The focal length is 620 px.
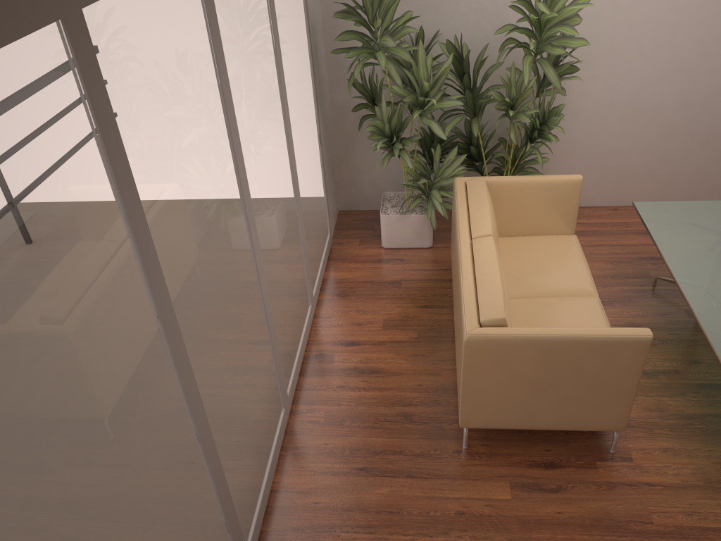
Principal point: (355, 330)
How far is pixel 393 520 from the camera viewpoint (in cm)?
309

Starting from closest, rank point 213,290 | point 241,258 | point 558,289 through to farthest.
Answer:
point 213,290 → point 241,258 → point 558,289

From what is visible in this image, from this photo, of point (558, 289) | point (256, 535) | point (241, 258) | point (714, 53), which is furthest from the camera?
point (714, 53)

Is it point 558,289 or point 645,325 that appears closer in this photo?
point 558,289

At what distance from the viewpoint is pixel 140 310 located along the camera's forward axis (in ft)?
5.91

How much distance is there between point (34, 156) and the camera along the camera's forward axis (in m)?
1.31

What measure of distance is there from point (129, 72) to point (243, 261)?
115 centimetres

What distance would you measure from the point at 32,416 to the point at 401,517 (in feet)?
7.03

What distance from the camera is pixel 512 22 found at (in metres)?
4.66

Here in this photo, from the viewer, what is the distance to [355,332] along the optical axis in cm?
430

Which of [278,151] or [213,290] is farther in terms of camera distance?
[278,151]

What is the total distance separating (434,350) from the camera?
13.4ft

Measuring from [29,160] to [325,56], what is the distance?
4097 millimetres

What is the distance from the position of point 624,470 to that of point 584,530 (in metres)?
0.46

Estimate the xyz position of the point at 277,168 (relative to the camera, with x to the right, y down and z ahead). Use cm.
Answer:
(-43, -89, 340)

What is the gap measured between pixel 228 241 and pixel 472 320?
1221 millimetres

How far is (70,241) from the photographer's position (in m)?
1.45

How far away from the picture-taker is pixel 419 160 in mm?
4799

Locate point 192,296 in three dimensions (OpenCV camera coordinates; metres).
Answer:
(-0.58, -0.12, 2.20)

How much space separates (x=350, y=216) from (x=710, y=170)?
306 centimetres

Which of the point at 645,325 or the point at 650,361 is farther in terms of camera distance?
the point at 645,325

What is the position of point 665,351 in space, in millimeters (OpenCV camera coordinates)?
(1959, 128, 3940)

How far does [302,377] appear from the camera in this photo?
3974mm
